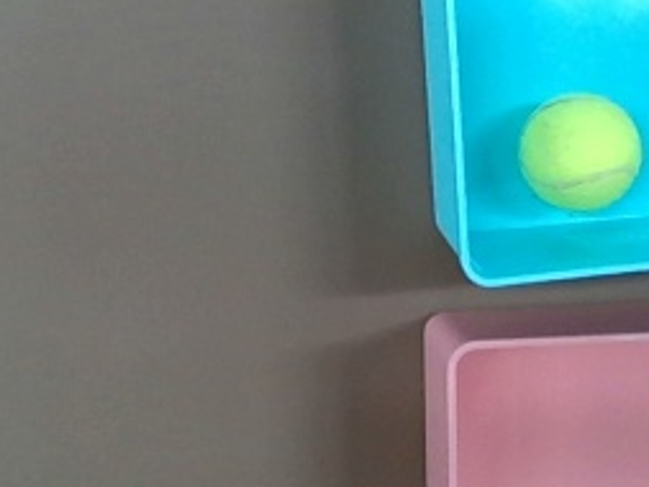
To slide the tennis ball toward the centre of the photo, which side of it should you push on, left or right?
=> right
Which side should I shove the tennis ball from, right or left, so it slides out of the frame across the closer side edge?
=> left
